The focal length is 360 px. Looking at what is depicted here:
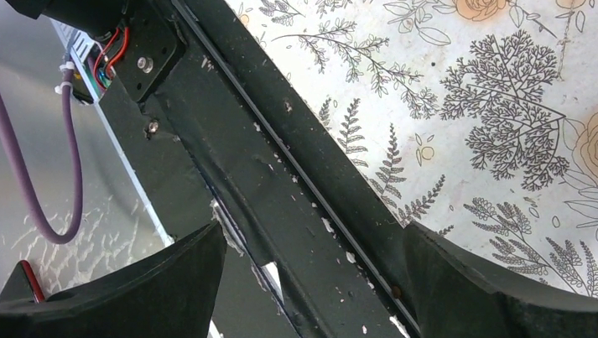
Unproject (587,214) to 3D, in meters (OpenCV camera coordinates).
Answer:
(0.137, 0.021, 0.163)

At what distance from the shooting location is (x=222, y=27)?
0.299 meters

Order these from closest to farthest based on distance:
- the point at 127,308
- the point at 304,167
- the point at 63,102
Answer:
1. the point at 127,308
2. the point at 304,167
3. the point at 63,102

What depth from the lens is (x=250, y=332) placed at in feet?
0.815

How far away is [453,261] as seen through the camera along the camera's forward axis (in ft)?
0.314

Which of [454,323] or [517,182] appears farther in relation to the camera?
[517,182]

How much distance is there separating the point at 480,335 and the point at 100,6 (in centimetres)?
36.7

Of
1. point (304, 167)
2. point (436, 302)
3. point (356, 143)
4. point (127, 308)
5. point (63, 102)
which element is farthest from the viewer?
point (63, 102)

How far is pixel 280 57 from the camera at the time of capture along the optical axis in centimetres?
26.3

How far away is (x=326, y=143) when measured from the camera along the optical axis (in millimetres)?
243

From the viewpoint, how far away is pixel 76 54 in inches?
15.74

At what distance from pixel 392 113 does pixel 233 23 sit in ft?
0.508

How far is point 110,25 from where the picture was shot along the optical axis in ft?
1.109

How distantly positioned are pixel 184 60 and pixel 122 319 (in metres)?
0.276

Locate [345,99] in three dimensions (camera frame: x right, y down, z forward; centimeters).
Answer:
(3.0, -4.4, 23.4)

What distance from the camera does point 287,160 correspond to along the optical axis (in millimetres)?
253

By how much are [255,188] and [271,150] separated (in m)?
0.029

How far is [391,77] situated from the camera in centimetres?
22.0

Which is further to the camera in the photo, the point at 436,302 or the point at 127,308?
the point at 436,302

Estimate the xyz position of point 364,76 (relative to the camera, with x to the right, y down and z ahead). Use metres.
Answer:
(0.041, -0.058, 0.229)

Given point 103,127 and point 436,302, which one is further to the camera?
point 103,127

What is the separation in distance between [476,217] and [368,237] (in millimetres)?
63

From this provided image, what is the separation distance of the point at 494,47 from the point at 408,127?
2.41 inches
